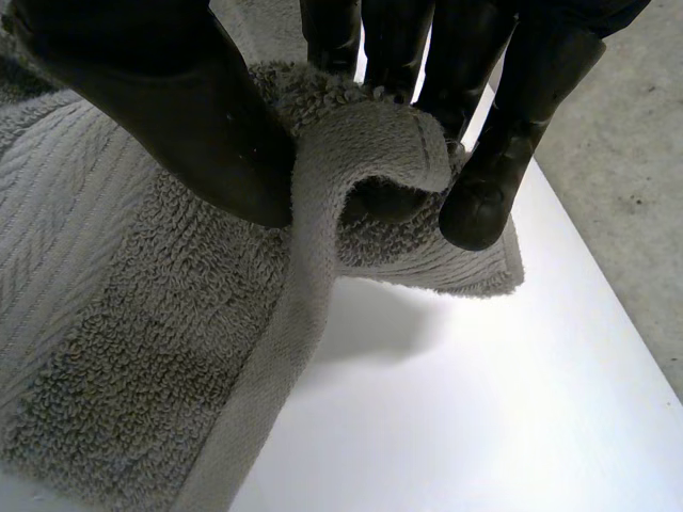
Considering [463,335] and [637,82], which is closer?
[463,335]

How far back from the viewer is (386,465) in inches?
10.83

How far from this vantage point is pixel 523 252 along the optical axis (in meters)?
0.468

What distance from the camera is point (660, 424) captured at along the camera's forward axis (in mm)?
453

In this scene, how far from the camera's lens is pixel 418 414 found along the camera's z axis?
0.305 metres

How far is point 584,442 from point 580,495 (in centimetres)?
4.8

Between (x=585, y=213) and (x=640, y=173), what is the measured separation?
0.078 meters

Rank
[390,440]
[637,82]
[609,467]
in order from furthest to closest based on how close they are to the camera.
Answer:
1. [637,82]
2. [609,467]
3. [390,440]

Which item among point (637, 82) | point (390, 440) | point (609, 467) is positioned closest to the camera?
point (390, 440)

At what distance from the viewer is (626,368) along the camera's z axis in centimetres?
46.8

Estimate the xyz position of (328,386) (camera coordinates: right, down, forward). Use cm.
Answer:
(-0.6, 8.9, 27.8)

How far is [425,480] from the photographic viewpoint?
0.282 meters

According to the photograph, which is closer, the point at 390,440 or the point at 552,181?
the point at 390,440

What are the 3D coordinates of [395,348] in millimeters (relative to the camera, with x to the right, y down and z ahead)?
(44, 73, 319)

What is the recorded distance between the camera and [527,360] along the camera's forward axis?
0.389m

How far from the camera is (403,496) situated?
27.0 cm

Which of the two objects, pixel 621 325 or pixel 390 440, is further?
pixel 621 325

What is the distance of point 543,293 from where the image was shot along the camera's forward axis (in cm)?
45.2

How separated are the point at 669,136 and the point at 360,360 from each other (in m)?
0.473

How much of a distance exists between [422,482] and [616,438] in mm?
245

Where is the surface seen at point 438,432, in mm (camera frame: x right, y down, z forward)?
(73, 131, 305)

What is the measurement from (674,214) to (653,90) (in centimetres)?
15.2

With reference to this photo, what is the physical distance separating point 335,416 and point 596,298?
396 millimetres
